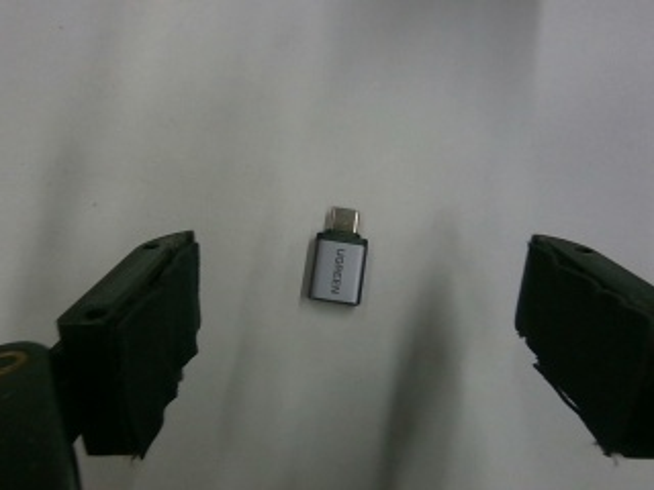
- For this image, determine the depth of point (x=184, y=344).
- Approximately 8.6 centimetres.
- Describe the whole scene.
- A small grey-and-black USB adapter lies by itself on a plain, pale surface. Two dark gripper fingers reach in from the left and right edges, with open space between them. Soft shadows fall across the surface.
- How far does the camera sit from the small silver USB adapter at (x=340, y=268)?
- Approximately 12.1 centimetres.
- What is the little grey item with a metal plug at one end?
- It is a UGREEN USB adapter with a USB-C plug.
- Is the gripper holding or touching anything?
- No, it isn't holding anything.
